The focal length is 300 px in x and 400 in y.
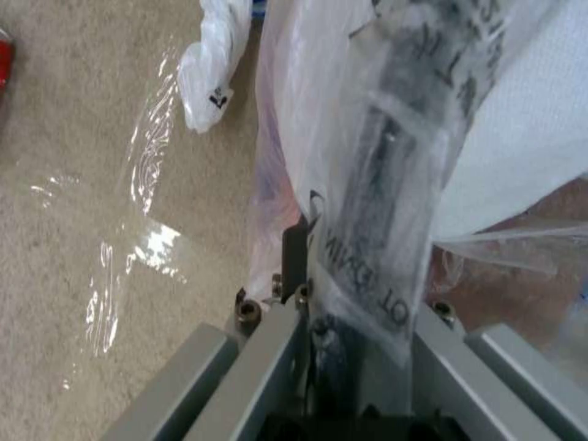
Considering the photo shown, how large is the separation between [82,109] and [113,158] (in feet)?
0.167

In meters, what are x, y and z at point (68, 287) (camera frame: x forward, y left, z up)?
(0.343, 0.261, -0.058)

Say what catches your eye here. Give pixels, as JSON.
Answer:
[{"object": "crinkled bag", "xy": [367, 202]}]

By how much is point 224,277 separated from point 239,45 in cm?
19.0

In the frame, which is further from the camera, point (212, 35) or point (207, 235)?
point (207, 235)

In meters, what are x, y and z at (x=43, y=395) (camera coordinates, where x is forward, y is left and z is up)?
(0.354, 0.299, -0.157)

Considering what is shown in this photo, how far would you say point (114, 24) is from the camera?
1.056 feet

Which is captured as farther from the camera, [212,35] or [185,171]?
[185,171]

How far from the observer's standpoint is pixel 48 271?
341 mm

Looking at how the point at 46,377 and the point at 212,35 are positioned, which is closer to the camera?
the point at 212,35

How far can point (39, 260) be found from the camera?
34.0cm

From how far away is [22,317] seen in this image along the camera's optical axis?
346 mm

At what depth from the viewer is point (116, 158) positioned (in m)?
0.333

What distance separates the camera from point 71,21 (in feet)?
1.056

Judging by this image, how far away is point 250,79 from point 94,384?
32.7 centimetres

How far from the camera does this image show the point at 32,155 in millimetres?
331

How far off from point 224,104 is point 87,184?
7.04 inches

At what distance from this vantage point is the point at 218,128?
1.099 feet
